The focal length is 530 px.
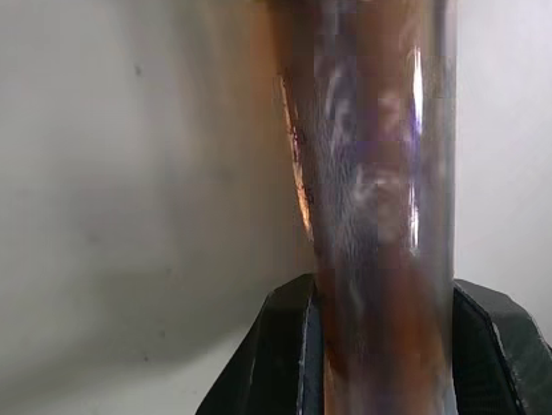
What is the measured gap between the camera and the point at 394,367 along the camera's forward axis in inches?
3.44

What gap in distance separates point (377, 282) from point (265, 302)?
22 millimetres

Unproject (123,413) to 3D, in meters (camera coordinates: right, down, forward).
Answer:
(-0.028, 0.038, 0.098)

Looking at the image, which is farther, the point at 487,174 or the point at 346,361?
the point at 487,174

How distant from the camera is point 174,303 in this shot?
96 mm

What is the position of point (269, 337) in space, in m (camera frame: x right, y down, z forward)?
(-0.001, 0.021, 0.083)

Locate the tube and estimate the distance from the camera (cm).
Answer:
[375, 261], 8.2 cm

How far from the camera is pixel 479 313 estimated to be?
7.9cm

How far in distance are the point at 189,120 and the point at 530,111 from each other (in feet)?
0.264

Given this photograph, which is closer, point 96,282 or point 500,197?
point 96,282

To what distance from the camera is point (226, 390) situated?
0.241 feet

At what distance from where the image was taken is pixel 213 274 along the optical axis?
96mm

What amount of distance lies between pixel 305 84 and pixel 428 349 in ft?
0.160

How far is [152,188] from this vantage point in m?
0.090

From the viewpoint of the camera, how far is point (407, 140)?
0.250ft

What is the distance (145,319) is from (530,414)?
0.065 metres

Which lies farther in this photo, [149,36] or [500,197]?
[500,197]

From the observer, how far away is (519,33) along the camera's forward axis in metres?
0.114
